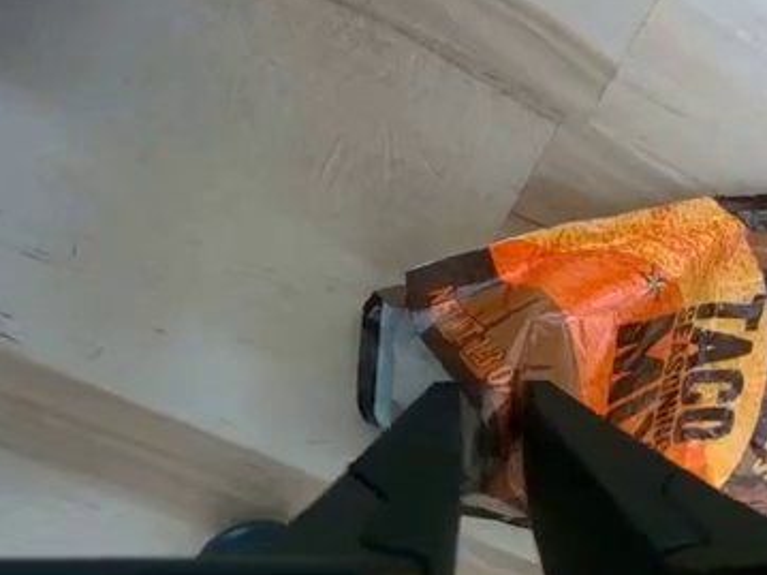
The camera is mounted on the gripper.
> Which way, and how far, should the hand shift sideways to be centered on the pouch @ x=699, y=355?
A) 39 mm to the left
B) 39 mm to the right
B
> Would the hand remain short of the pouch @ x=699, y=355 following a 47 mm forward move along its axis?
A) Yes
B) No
B
